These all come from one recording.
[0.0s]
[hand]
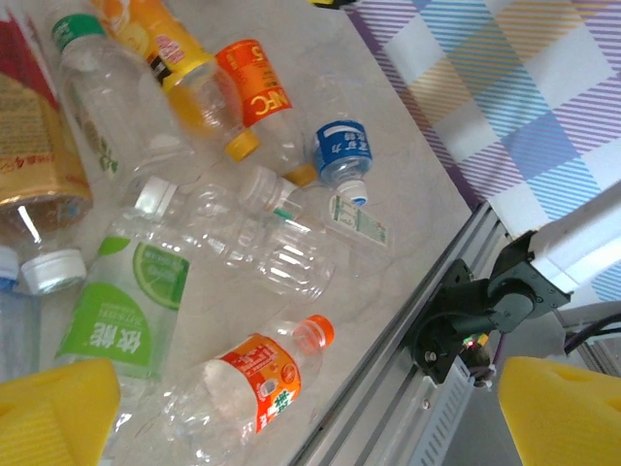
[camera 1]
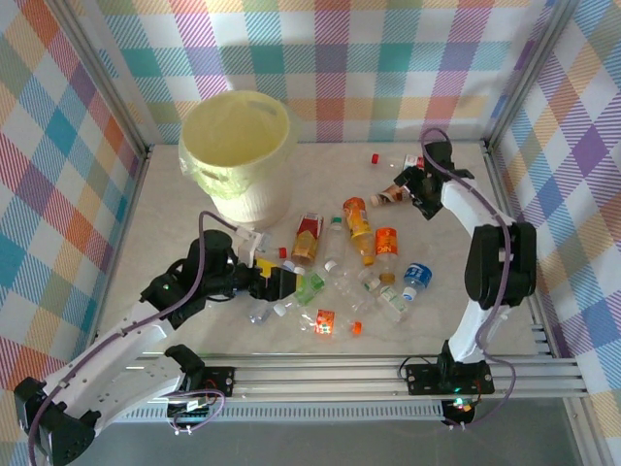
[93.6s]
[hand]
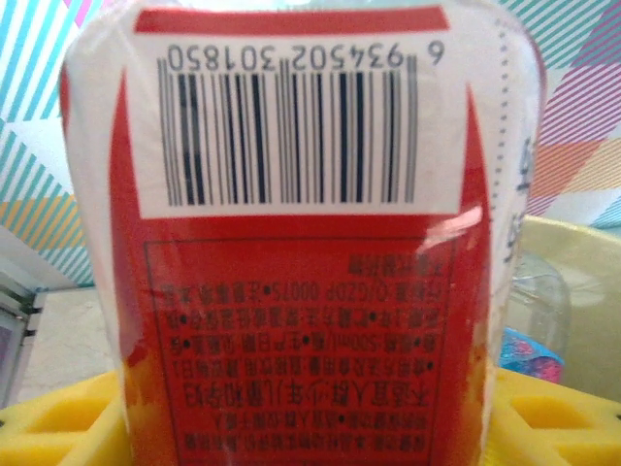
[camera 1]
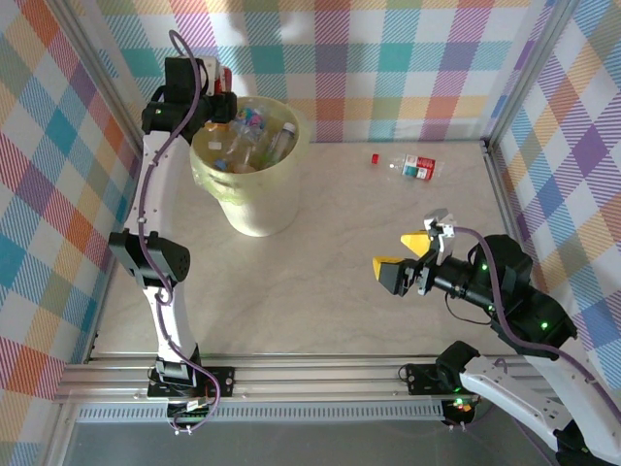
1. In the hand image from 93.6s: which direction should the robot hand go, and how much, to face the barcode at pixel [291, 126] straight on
Pointing the fingers straight at the barcode at pixel [291, 126] calls for a shift of 0.1 inches to the left and 2.5 inches up.
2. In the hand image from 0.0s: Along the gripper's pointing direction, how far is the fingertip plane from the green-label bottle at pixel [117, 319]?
Looking down the gripper's axis, the fingertips are behind the green-label bottle at pixel [117, 319] by 4.0 inches.
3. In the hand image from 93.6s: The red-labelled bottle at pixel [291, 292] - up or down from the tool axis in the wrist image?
For pointing at the red-labelled bottle at pixel [291, 292], the required shift in the wrist image is up.
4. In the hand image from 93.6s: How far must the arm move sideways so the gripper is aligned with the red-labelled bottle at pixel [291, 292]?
Centering the tool tip on the red-labelled bottle at pixel [291, 292] calls for a sideways translation of 0.1 inches to the left.
